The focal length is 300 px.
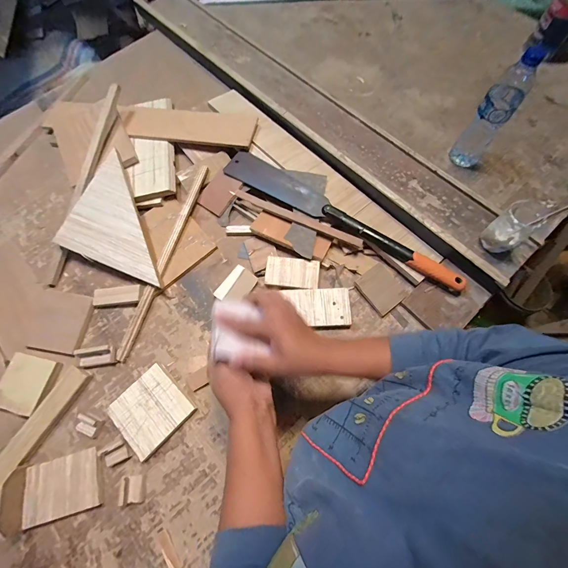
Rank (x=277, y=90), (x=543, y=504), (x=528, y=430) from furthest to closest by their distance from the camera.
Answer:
(x=277, y=90), (x=528, y=430), (x=543, y=504)

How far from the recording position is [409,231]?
637 millimetres

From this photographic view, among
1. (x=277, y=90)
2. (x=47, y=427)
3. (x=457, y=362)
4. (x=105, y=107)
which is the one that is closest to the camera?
(x=457, y=362)

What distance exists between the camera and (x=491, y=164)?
0.716 m

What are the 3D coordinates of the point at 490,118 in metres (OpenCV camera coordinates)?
(0.413, -0.330, 0.594)

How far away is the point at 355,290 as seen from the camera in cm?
60.7

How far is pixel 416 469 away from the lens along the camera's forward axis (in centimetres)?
22.7

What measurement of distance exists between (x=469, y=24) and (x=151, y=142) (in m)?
0.945

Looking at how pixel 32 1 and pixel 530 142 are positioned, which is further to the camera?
pixel 32 1

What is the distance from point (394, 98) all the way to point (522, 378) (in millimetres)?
808

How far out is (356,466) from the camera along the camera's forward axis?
0.940ft

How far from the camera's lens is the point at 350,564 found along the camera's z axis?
0.200m

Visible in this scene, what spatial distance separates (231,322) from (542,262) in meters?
1.202

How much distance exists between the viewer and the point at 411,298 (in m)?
0.584

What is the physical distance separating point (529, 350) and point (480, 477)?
150mm

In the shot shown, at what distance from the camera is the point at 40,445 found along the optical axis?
0.525 metres

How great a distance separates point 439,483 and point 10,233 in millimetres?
920

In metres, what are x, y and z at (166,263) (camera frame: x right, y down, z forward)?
(-0.246, -0.042, 0.625)

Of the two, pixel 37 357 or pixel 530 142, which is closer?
pixel 37 357

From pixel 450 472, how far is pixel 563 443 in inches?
2.77

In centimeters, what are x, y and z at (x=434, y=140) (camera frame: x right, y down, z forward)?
(36.8, -35.1, 72.5)

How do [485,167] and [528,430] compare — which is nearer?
[528,430]

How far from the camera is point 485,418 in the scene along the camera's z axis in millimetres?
233
